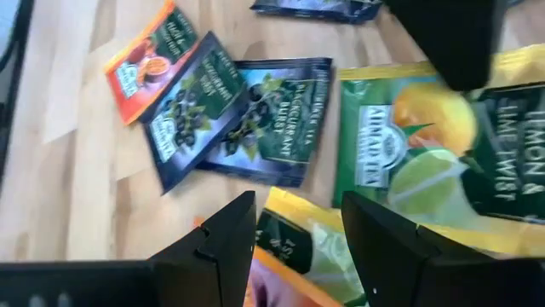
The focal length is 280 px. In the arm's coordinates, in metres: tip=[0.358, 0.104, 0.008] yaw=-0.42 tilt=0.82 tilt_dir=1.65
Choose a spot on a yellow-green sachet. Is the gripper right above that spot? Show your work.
Yellow-green sachet: pixel (311, 248)
Going straight down, the gripper lands at: (312, 204)
Offset right in the image ≈ -0.002 m
Offset up in the image ≈ -0.018 m
Image right, in the arm's axes = (cos(yaw), sin(yaw)) = (cos(-0.42), sin(-0.42)) = (0.913, -0.408)
Image up, in the arm's axes = (-sin(yaw), cos(yaw)) = (0.408, 0.913)
Move = offset right * image right + offset up * image up = -0.002 * (0.913, -0.408) + (-0.018) * (0.408, 0.913) = (-0.009, -0.016) m
Goal = tip + move = (0.358, 0.104) + (-0.009, -0.016) = (0.349, 0.088) m
Distance to move = sqrt((-0.009)^2 + (-0.016)^2) = 0.018 m
Lined up (within 0.02 m)? 0.018 < 0.02, so yes
